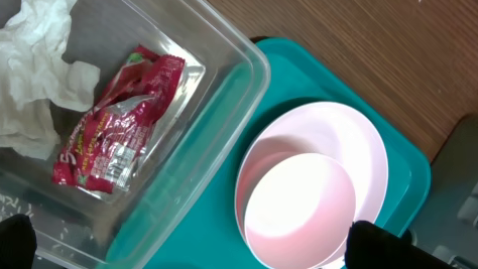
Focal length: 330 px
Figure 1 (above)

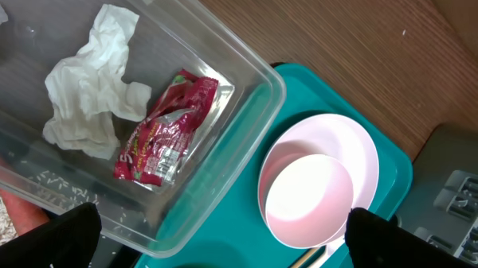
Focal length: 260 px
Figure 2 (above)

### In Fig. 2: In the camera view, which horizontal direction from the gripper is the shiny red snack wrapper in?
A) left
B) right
A)

